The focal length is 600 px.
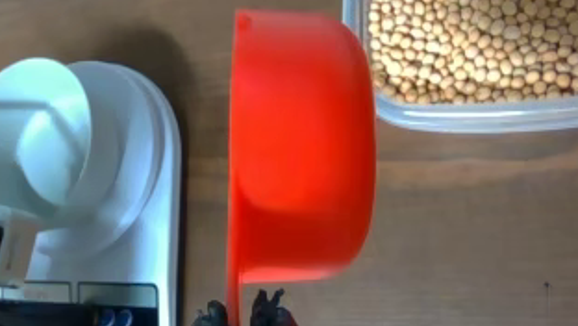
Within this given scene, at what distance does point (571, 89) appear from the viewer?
293 millimetres

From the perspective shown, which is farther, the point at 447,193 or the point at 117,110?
the point at 117,110

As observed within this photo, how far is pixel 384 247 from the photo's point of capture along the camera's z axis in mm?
361

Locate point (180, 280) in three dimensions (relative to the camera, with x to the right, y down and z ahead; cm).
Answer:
(-7.4, 8.0, 40.6)

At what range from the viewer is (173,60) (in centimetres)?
44.5

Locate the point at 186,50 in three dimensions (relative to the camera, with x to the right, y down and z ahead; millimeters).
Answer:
(-78, -84, 442)

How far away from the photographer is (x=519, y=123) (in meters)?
0.28

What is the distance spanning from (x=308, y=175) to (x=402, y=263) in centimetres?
27.4

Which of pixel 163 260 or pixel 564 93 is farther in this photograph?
pixel 163 260

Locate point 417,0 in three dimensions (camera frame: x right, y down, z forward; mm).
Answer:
(67, -86, 324)

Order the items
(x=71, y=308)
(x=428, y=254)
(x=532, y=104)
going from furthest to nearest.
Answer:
(x=71, y=308), (x=428, y=254), (x=532, y=104)

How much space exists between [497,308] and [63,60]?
37.4 cm

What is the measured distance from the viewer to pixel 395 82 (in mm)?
315

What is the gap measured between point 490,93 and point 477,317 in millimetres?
121

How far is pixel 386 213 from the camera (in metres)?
0.36

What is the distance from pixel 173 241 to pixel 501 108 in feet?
0.72

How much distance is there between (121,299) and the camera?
39.5 centimetres

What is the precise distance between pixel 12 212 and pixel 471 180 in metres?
0.26

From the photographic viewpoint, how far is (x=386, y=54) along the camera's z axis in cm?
32.0

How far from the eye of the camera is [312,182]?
95 millimetres

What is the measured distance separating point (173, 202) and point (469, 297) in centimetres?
18.9

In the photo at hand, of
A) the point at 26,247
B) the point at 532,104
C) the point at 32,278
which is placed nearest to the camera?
the point at 532,104

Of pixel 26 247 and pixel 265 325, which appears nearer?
pixel 265 325
